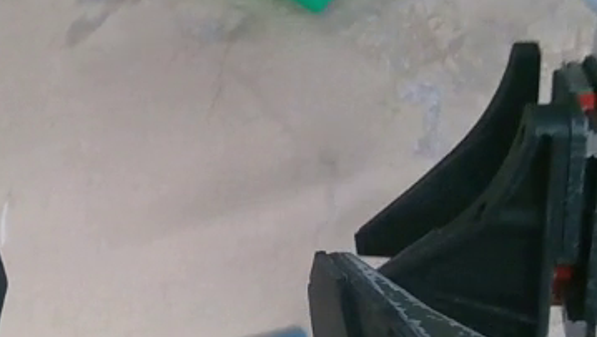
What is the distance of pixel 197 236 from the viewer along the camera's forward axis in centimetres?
43.5

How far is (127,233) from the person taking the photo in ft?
1.375

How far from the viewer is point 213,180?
444 millimetres

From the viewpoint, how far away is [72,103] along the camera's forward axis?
0.417 m

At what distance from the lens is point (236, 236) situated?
0.445 m

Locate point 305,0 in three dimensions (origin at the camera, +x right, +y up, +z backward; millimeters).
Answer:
(2, 106, -453)

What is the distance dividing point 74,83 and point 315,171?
16.3 centimetres

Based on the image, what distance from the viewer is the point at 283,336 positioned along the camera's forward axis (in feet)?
1.468

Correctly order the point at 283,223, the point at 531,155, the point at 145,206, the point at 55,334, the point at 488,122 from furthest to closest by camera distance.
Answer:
the point at 283,223 > the point at 145,206 > the point at 55,334 > the point at 488,122 > the point at 531,155

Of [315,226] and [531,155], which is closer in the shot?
[531,155]

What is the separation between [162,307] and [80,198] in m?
0.081

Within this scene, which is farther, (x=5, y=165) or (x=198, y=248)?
(x=198, y=248)

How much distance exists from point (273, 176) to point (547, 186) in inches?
8.86

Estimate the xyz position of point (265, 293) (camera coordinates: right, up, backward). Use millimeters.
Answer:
(-22, -77, -447)

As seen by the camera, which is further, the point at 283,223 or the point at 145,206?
the point at 283,223

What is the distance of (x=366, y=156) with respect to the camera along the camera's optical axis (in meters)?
0.488

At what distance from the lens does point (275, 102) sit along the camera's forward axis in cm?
46.8

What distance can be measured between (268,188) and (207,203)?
0.137 ft

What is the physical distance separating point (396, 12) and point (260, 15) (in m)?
0.102

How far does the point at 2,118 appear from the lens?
40.0 cm

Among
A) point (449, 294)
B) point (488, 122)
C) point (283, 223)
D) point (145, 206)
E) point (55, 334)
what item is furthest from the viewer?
point (283, 223)

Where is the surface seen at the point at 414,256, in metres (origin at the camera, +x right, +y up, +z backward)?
(0.044, -0.034, -0.294)

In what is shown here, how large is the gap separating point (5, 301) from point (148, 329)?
0.084 metres
